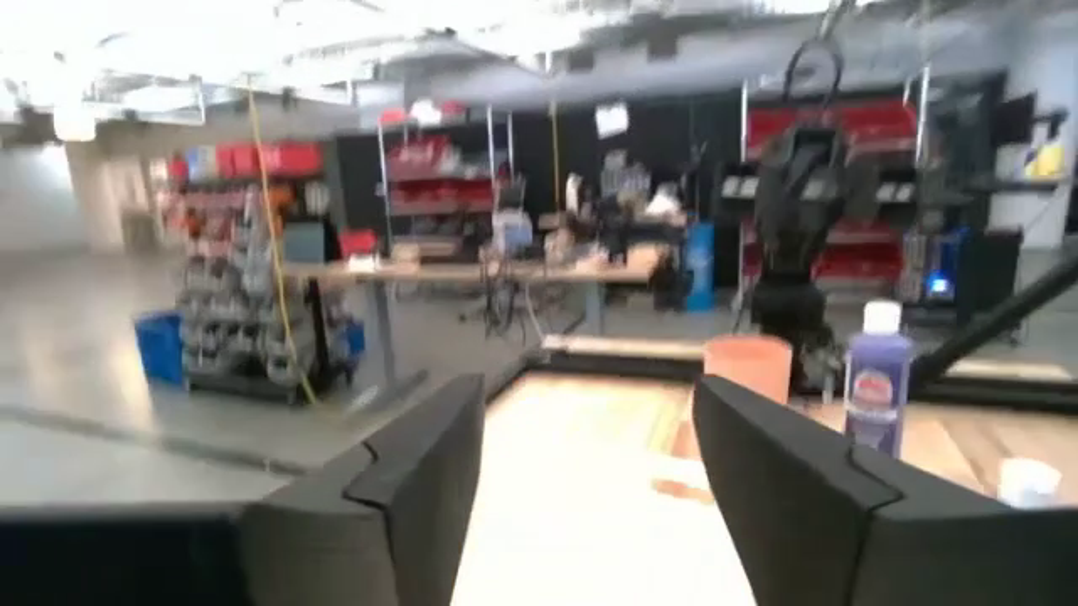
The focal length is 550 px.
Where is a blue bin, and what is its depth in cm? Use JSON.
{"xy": [159, 325], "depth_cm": 331.4}
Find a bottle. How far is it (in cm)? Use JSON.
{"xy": [881, 350], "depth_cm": 47.1}
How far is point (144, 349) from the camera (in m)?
3.435
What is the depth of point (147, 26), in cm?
427.3
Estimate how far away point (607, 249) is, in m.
2.344
